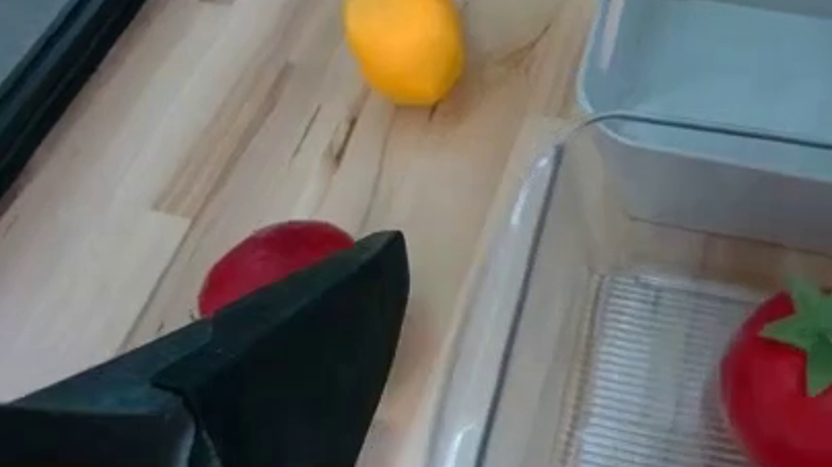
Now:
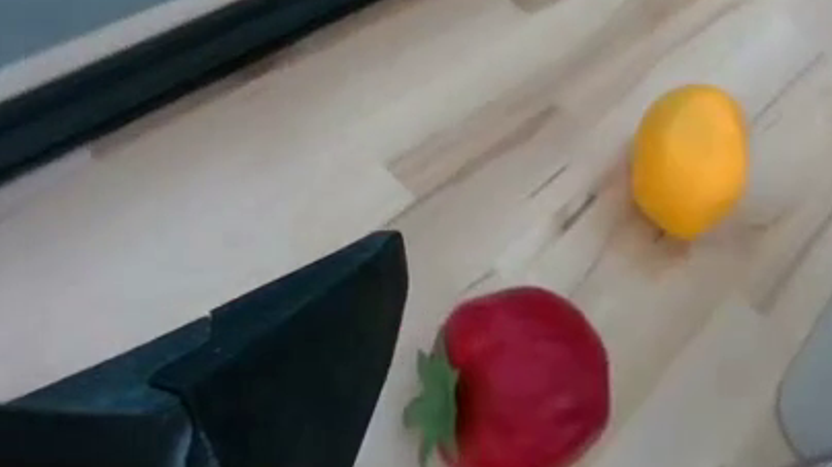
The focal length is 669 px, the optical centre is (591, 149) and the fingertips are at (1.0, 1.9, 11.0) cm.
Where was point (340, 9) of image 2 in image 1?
[51, 108]
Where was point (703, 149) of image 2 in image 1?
[385, 19]
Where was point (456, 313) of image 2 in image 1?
[206, 283]
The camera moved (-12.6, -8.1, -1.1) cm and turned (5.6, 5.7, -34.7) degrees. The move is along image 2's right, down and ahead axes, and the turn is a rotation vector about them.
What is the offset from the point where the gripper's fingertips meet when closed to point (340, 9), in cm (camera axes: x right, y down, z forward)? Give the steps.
Same point in image 1: (51, 108)
Lens distortion: small
Corrected for the turn = (51, 108) rotated by (-5.6, -5.7, 34.7) degrees = (62, -169)
Disparity in x = 62 - 340 = -278 px
Pixels from centre = 62 - 591 = -529 px
Depth = (focal length * move right - pixels from centre * move ahead) / disparity = (669 * (-12.6) - (-529) * (-1.1)) / (-278) = (-8429.4 - 581.9) / (-278) = -9011.3 / (-278) = 32.4 cm
Right of the camera = (x - centre x) * depth / focal length = (340 - 591) * 32.4 / 669 = -12.2 cm
Down from the camera = (y - centre y) * depth / focal length = (9 - 149) * 32.4 / 669 = -6.8 cm
From the fingertips = (right, down, depth) - fingertips = (-12.2, -6.8, 32.4) - (1.0, 1.9, 11.0) = (-13.2, -8.7, 21.4) cm
Between the fingers? no
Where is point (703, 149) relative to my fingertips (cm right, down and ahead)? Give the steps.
Same point in image 1: (385, 19)
Lens distortion: small
Corrected for the turn = (385, 19) rotated by (-5.6, -5.7, 34.7) degrees = (413, -34)
Disparity in x = 413 - 703 = -290 px
Pixels from centre = 413 - 591 = -178 px
Depth = (focal length * move right - pixels from centre * move ahead) / disparity = (669 * (-12.6) - (-178) * (-1.1)) / (-290) = (-8429.4 - 195.8) / (-290) = -8625.2 / (-290) = 29.7 cm
Right of the camera = (x - centre x) * depth / focal length = (703 - 591) * 29.7 / 669 = 5.0 cm
Down from the camera = (y - centre y) * depth / focal length = (149 - 149) * 29.7 / 669 = 0.0 cm
From the fingertips = (right, down, depth) - fingertips = (5.0, 0.0, 29.7) - (1.0, 1.9, 11.0) = (4.0, -1.9, 18.7) cm
Between the fingers? no
